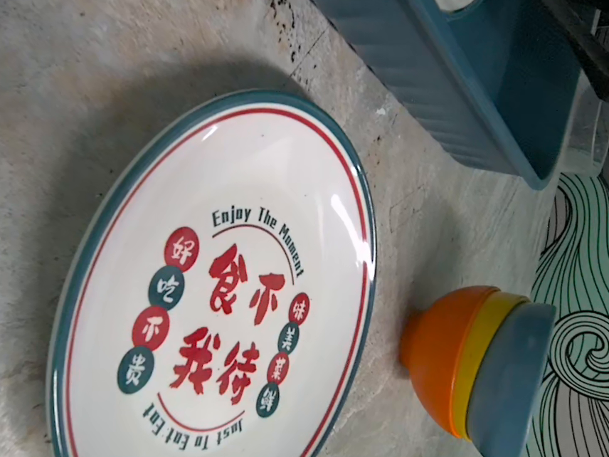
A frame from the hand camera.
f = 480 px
[request] Which is farther out, the red-lettered plate at x=215, y=327 or the spot at pixel x=527, y=366?
[reply] the spot at pixel x=527, y=366
[request] Which is farther out, the spot at pixel x=38, y=387 or the spot at pixel x=179, y=218?
[reply] the spot at pixel x=179, y=218
[request] Which is farther out, the spot at pixel x=269, y=239 or the spot at pixel x=16, y=148?
[reply] the spot at pixel x=269, y=239
